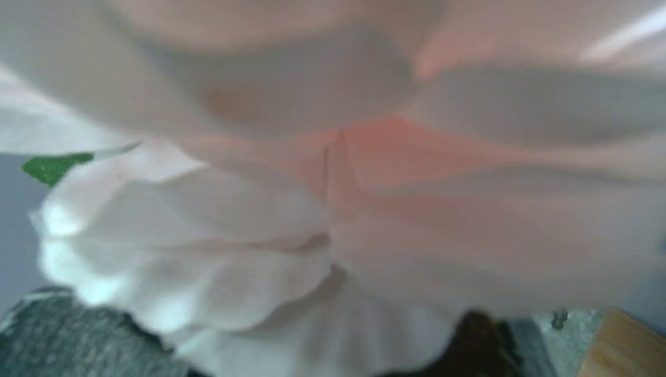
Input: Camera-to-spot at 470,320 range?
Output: 1.3 inches
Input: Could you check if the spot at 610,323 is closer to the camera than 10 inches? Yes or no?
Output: no
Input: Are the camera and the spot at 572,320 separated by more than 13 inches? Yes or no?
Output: yes
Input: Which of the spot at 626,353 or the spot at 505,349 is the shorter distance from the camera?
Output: the spot at 505,349
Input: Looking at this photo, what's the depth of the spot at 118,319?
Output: 1.3 inches
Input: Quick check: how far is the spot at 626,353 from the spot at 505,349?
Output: 30.8 inches
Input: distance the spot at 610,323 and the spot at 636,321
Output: 1.9 inches
